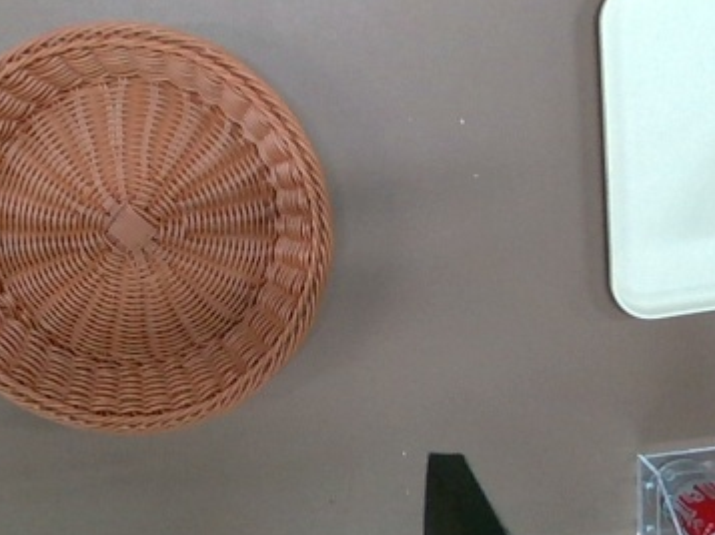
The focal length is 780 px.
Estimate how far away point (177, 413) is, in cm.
56.5
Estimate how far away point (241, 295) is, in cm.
59.1
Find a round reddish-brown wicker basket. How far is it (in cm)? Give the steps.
Location: (121, 217)
Opposite edges: (121, 25), (121, 431)
Apparent span = 431 - 25 = 406 px
True span ≈ 28.7 cm
Depth = focal length · true span / apparent span = 780 · 28.7 / 406 = 55.1 cm
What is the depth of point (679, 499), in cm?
61.8
